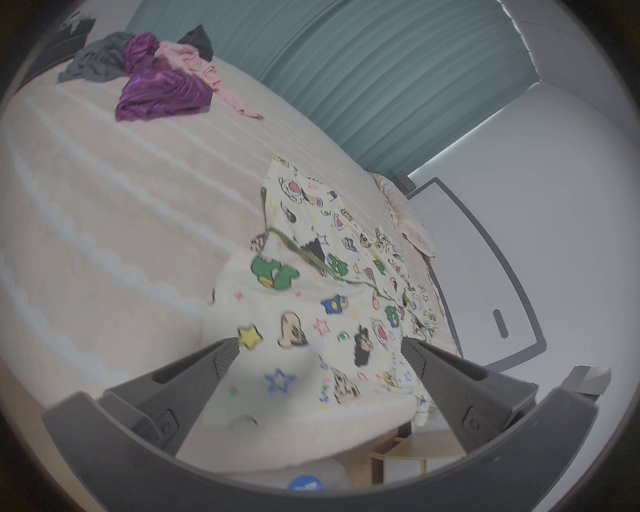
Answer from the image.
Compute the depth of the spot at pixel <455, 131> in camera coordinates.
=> 46.1 inches from the camera.
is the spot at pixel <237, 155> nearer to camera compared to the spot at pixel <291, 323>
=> no
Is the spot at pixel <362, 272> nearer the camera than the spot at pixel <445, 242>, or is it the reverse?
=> That's the spot at pixel <362, 272>.
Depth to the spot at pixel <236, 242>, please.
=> I'd estimate 7.2 inches.
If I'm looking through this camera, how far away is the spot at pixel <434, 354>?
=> Estimated at 2.5 inches.
